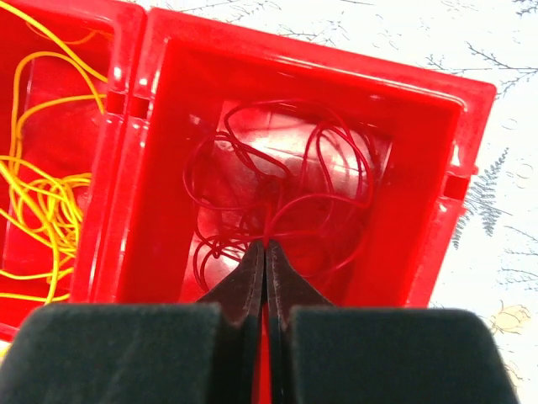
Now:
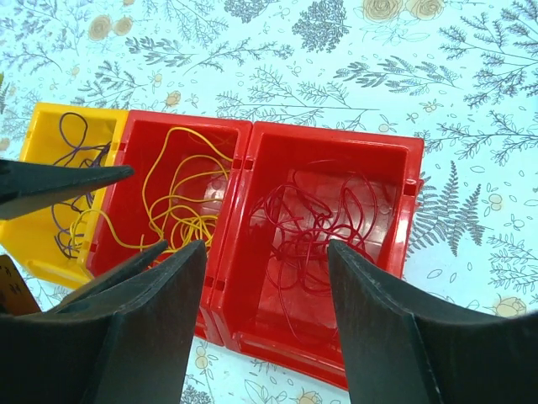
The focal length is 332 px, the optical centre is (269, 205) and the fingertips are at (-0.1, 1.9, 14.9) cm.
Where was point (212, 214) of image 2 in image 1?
[85, 174]
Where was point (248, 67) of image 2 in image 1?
out of view
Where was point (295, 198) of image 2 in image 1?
[232, 155]
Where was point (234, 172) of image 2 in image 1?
[110, 122]
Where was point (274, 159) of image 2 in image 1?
[192, 87]
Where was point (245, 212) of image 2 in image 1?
[136, 200]
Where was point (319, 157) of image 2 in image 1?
[275, 92]
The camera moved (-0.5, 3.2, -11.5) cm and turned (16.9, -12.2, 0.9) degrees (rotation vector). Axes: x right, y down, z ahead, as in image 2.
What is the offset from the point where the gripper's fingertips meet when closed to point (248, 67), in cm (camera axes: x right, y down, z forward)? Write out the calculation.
Match in image 1: out of view, so can't triangulate
Estimated depth ≈ 35.2 cm
Right of the camera = (x − centre x) × depth / focal length = (248 − 269) × 35.2 / 332 = -2.2 cm
Down from the camera = (y − centre y) × depth / focal length = (67 − 205) × 35.2 / 332 = -14.6 cm
Offset = (right, down, depth) − fingertips = (-2.2, -14.6, 35.2) − (-0.1, 1.9, 14.9) = (-2.1, -16.5, 20.3) cm
Would the fingertips close on that exact spot? no
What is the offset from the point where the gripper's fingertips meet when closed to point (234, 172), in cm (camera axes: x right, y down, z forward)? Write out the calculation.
Match in image 1: (110, 122)
Lens distortion: small
Without the rotation = (110, 122) rotated by (-16.9, 12.2, -0.9) degrees = (193, 226)
Parallax in y = 226 − 172 = 54 px
Pixels from centre = 226 − 205 = 21 px
Depth = (focal length × move down − pixels from centre × move ahead) / parallax = (332 × 3.2 − 21 × (-11.5)) / 54 = (1062.4 − (-241.5)) / 54 = 1303.9 / 54 = 24.1 cm
Right of the camera = (x − centre x) × depth / focal length = (234 − 269) × 24.1 / 332 = -2.5 cm
Down from the camera = (y − centre y) × depth / focal length = (172 − 205) × 24.1 / 332 = -2.4 cm
Offset = (right, down, depth) − fingertips = (-2.5, -2.4, 24.1) − (-0.1, 1.9, 14.9) = (-2.4, -4.3, 9.2) cm
Would the fingertips close on that exact spot? no
